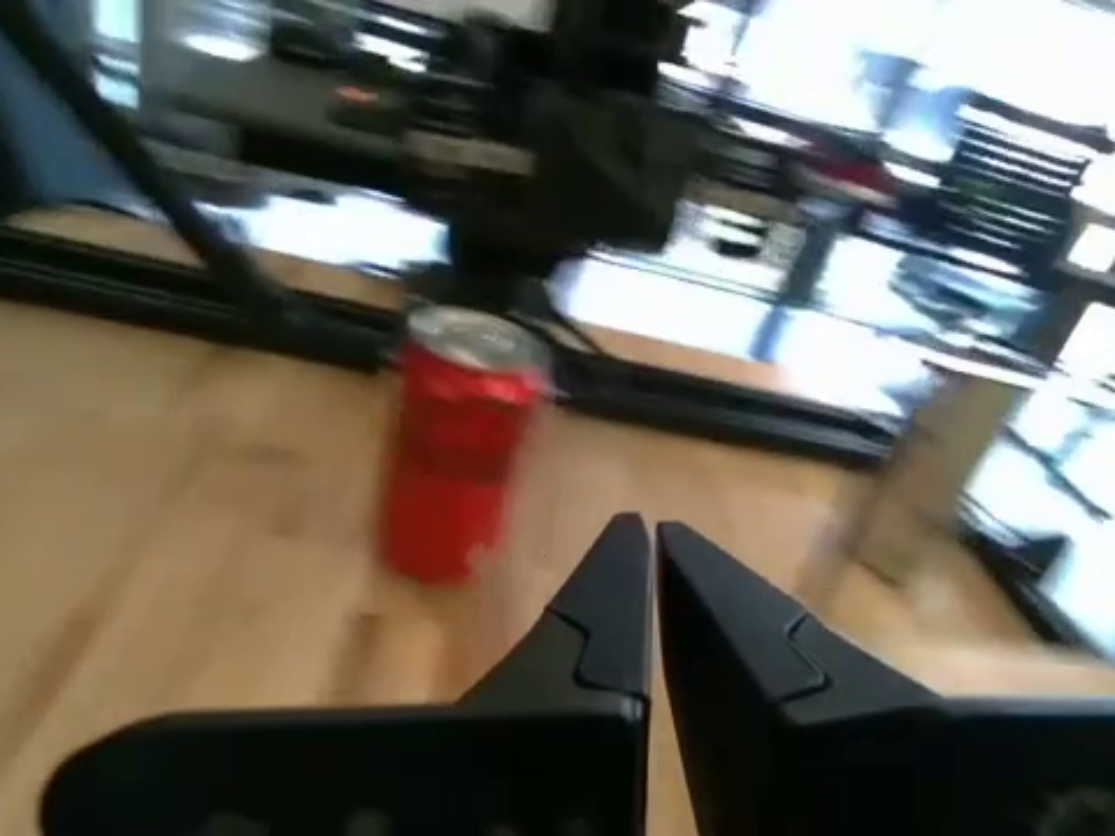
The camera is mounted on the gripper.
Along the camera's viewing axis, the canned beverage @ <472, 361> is 31.9 centimeters out.
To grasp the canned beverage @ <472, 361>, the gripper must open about 5.5 centimeters.
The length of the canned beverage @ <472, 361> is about 12.8 centimeters.
